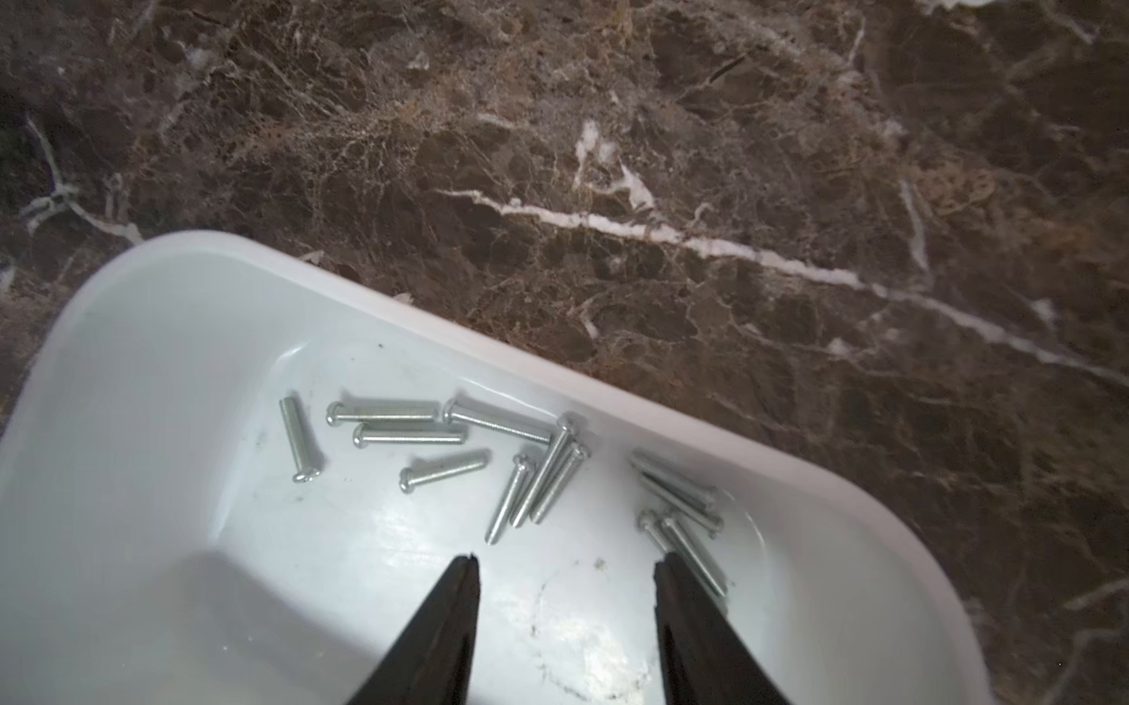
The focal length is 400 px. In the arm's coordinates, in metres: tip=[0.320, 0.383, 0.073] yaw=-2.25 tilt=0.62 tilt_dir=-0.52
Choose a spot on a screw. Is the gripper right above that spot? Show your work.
Screw: at (444, 468)
Where the gripper would land: (579, 519)
Gap right in the image ≈ -0.054 m
Gap up in the image ≈ 0.017 m
Image right, in the arm's axes = (cos(yaw), sin(yaw)) = (cos(-2.25), sin(-2.25)) = (-0.628, -0.778)
Image up, in the arm's axes = (-sin(yaw), cos(yaw)) = (0.778, -0.628)
Move = gap right × image right + gap up × image up = -0.054 × (-0.628, -0.778) + 0.017 × (0.778, -0.628) = (0.047, 0.031) m
Target = tip + move = (0.320, 0.383) + (0.047, 0.031) = (0.367, 0.414) m
Length of the move = √(0.047² + 0.031²) = 0.056 m
Lined up (within 0.02 m)? 0.056 ≥ 0.02, so no
